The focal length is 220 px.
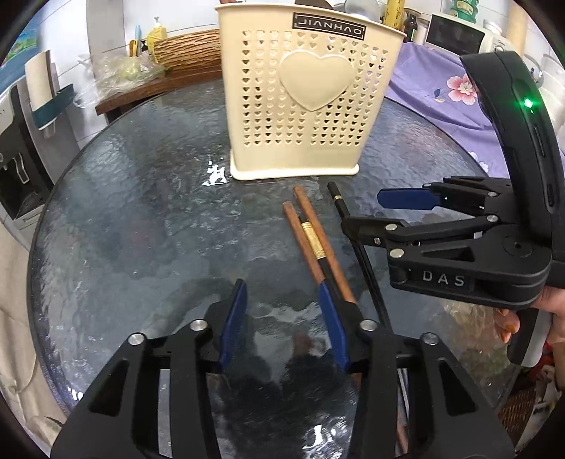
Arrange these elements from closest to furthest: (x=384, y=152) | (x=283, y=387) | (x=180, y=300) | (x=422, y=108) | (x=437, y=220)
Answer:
(x=283, y=387)
(x=180, y=300)
(x=437, y=220)
(x=384, y=152)
(x=422, y=108)

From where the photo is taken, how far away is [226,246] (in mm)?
156

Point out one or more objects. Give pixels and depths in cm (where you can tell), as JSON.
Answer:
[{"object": "cream utensil holder", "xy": [303, 95], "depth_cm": 13.9}, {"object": "round glass table", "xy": [141, 211]}]

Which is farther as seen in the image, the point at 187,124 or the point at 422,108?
the point at 422,108

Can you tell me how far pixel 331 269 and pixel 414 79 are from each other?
0.913 metres

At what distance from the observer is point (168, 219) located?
0.551ft

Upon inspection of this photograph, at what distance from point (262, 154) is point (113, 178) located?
187 mm

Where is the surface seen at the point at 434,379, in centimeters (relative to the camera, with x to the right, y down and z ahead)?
(4.6, 4.6, 4.1)

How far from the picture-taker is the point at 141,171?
206 millimetres

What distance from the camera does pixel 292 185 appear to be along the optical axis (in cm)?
19.9

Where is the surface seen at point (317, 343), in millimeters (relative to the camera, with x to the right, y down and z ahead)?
(22, 70, 119)

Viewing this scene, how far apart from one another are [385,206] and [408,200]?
2.5cm

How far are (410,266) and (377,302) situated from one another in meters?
0.062

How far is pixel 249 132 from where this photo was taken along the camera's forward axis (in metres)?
0.161

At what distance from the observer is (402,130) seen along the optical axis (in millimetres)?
317

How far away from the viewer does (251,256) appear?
0.501 ft

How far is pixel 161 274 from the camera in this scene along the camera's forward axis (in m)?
0.138

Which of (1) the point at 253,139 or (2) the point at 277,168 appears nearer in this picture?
(1) the point at 253,139
